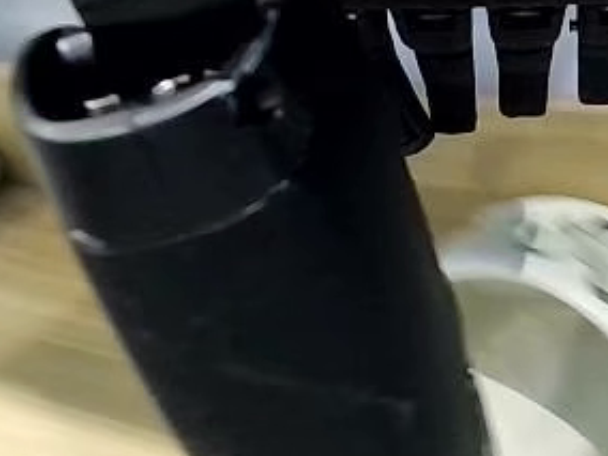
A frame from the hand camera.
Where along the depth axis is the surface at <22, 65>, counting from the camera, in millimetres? Looks like 65 mm.
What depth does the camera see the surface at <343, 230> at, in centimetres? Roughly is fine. 6 cm, roughly.
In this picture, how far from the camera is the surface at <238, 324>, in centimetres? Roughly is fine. Around 7 cm.
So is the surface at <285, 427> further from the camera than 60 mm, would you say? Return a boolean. true
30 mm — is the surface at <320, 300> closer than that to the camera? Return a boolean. false
